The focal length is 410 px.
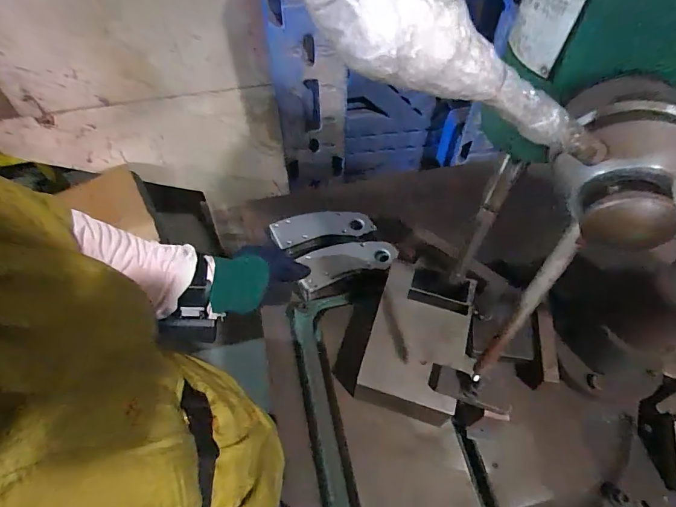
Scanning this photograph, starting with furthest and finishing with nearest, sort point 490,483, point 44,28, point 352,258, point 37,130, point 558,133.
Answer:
point 37,130 > point 44,28 > point 352,258 > point 490,483 > point 558,133

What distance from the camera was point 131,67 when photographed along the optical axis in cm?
87.7

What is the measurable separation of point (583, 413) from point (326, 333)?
36.3 centimetres

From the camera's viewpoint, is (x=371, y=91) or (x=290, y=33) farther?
(x=371, y=91)

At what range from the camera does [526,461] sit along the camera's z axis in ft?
1.676

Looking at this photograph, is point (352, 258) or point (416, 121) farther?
point (416, 121)

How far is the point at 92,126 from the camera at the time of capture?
971 millimetres

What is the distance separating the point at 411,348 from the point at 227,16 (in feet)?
2.435

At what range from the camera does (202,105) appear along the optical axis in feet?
3.273

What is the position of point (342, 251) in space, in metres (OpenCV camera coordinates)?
(0.008, -0.004, 0.697)

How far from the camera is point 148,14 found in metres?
0.800

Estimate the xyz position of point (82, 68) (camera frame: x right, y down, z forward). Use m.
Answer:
(-0.528, -0.382, 0.855)

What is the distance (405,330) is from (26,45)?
0.893 m

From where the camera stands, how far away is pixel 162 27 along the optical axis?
32.37 inches

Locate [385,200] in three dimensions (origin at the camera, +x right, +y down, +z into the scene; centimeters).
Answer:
(9.8, -11.0, 86.0)

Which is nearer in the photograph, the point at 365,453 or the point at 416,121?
the point at 365,453

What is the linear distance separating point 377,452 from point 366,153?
81.2cm

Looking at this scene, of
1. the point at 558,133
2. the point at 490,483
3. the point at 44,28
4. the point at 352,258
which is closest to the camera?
the point at 558,133

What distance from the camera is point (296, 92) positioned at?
0.823 meters

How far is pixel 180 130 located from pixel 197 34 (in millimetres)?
260

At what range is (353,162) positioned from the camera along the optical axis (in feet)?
3.816

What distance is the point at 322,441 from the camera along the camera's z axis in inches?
22.27
